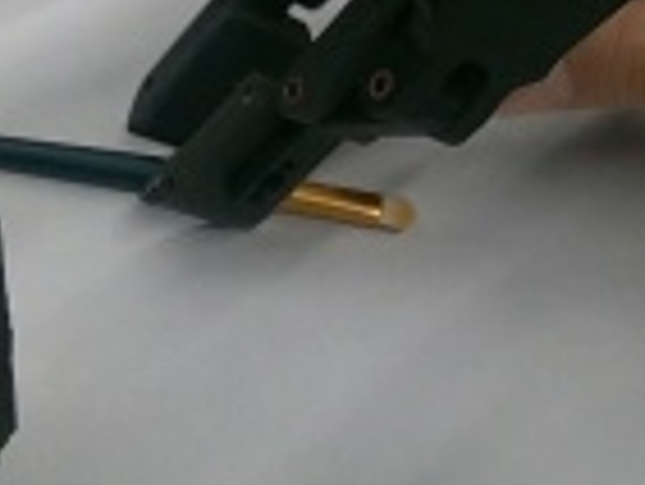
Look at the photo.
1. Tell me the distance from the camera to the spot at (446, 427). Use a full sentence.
Seen from the camera, the spot at (446, 427) lies at a depth of 7.9 inches.
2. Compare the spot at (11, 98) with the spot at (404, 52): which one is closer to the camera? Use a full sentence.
Of the spot at (11, 98) and the spot at (404, 52), the one in front from the camera's view is the spot at (404, 52).
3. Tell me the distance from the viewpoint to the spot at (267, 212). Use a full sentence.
Seen from the camera, the spot at (267, 212) lies at a depth of 8.1 inches.
